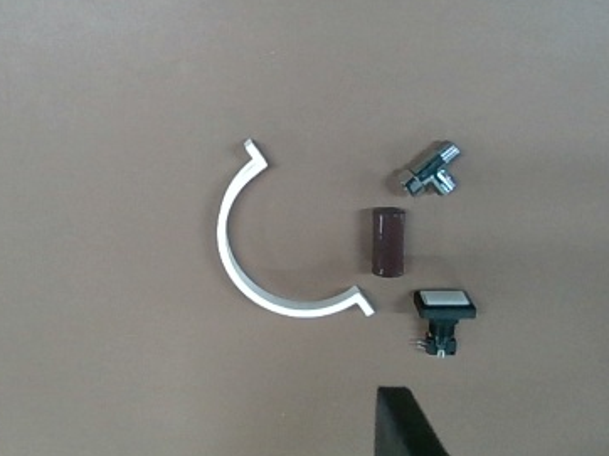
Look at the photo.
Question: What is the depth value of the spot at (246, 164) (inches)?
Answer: I'd say 24.0 in.

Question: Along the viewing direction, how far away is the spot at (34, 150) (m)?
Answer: Somewhere near 0.594 m.

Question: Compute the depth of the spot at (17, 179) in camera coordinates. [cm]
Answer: 59.9 cm or so.

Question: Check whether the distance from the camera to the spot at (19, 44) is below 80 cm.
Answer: Yes

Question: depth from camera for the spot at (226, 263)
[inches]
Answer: I'd estimate 24.1 in.

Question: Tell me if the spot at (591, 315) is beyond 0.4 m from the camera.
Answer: Yes

